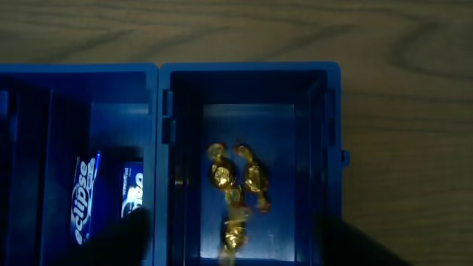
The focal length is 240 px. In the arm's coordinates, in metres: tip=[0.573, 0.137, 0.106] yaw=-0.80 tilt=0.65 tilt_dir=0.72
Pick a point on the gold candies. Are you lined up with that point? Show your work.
Gold candies: at (236, 188)
Going straight down, the gripper lands at: (242, 175)
Offset right in the picture ≈ -0.005 m
Offset up in the picture ≈ -0.009 m
Picture right, in the arm's axes = (cos(yaw), sin(yaw)) = (cos(-0.80), sin(-0.80)) = (0.697, -0.717)
Picture up, in the arm's axes = (-sin(yaw), cos(yaw)) = (0.717, 0.697)
Move = offset right × picture right + offset up × picture up = -0.005 × (0.697, -0.717) + (-0.009) × (0.717, 0.697) = (-0.010, -0.003) m
Target = tip + move = (0.573, 0.137) + (-0.010, -0.003) = (0.563, 0.134) m
Length of the move = √((-0.010)² + (-0.003)²) = 0.010 m
Lined up (within 0.02 m)? 0.010 < 0.02, so yes
